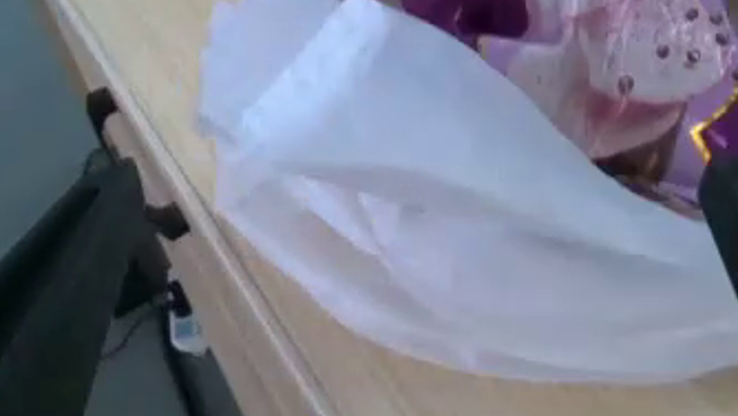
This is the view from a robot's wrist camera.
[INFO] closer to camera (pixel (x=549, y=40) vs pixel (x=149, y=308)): Pixel (x=549, y=40)
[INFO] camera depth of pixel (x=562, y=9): 9.4 inches
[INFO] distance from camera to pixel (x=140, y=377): 51.7 inches
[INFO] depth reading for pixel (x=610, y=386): 9.0 inches
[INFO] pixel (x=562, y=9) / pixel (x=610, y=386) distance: 4.9 inches
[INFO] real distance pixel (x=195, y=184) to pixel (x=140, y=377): 44.2 inches
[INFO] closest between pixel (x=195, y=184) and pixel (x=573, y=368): Pixel (x=573, y=368)
